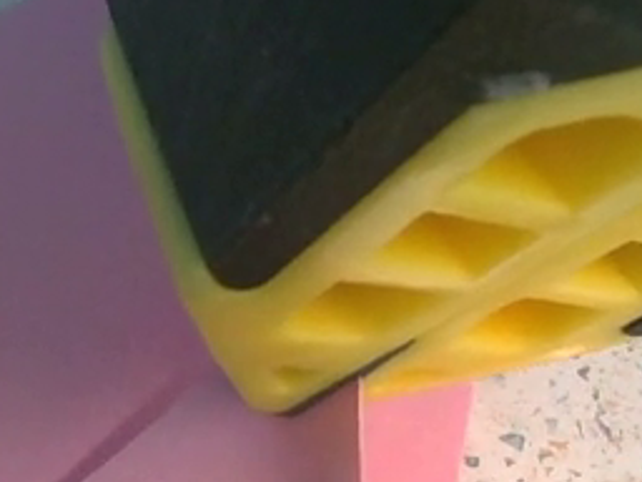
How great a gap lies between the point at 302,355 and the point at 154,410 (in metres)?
0.06

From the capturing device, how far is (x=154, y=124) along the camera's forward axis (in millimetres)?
77

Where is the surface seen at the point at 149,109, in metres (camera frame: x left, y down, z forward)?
(0.014, -0.010, 0.078)

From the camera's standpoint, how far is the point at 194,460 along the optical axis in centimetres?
13.8

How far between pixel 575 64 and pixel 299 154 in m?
0.02

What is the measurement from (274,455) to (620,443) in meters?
0.05

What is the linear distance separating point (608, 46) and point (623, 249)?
34mm

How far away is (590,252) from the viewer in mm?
76

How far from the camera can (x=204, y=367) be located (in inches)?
5.77

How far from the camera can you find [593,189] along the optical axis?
0.07 meters

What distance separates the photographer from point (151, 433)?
139 mm

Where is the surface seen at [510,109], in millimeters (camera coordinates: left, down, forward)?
(-10, -7, 54)

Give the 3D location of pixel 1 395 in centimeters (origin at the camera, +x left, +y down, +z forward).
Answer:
(4.7, 2.3, 13.9)

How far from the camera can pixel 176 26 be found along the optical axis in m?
0.07

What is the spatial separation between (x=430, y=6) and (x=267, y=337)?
3.6 centimetres

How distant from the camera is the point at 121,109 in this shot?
83 mm

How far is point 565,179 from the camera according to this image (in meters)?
0.07
